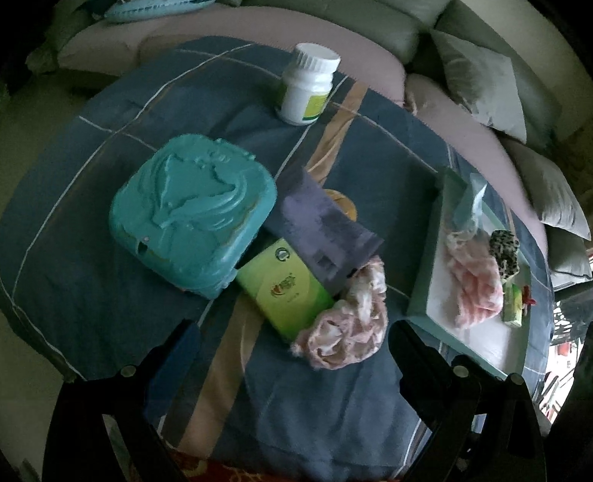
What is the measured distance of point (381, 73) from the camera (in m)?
0.46

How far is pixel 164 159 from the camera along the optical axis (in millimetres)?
109

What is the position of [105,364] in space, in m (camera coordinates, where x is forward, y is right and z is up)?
(0.115, -0.148, -0.092)

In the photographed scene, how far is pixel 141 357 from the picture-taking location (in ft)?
0.42

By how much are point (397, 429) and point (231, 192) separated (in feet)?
0.80

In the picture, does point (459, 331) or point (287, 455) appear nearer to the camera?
point (287, 455)

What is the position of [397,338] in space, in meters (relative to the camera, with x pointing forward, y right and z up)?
(0.096, 0.048, -0.045)

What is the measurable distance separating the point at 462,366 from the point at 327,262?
0.13 m

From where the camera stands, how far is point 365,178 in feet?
0.83

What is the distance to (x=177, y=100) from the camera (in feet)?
0.74

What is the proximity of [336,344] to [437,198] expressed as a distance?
0.22 metres

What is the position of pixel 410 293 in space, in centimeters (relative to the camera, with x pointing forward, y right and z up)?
(21.3, 11.6, -5.2)

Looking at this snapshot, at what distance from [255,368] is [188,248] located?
10.5 centimetres

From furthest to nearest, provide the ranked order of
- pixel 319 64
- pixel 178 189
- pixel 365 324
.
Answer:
pixel 319 64
pixel 365 324
pixel 178 189

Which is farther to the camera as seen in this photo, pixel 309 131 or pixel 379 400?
pixel 309 131

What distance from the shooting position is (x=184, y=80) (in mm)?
239

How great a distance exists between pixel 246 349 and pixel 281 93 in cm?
26.5

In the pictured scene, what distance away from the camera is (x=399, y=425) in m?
0.16

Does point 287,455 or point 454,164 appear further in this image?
point 454,164

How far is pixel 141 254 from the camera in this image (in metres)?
0.10

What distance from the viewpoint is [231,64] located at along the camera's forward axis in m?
0.28

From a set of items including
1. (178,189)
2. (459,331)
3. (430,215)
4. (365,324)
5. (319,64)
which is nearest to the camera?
(178,189)

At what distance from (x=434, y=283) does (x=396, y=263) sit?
5.8 cm
